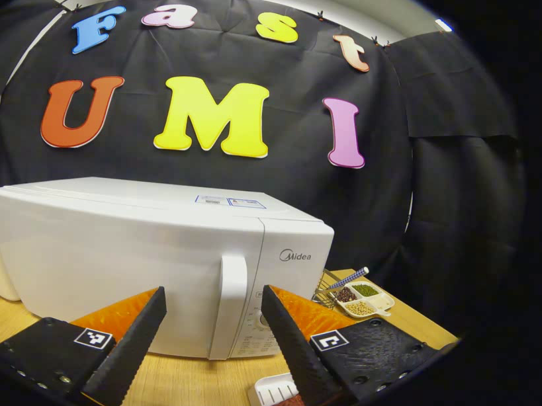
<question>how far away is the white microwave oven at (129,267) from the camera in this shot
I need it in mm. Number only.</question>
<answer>143</answer>
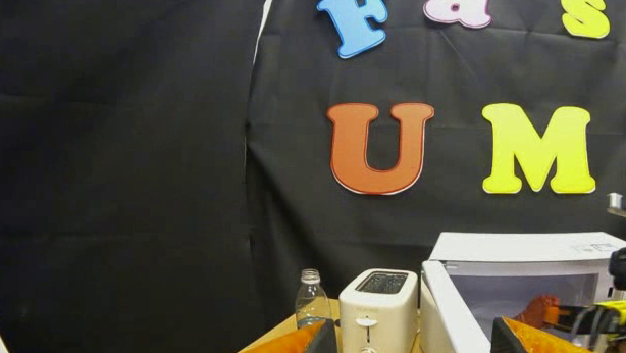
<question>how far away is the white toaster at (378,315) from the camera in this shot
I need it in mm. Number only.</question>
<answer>463</answer>
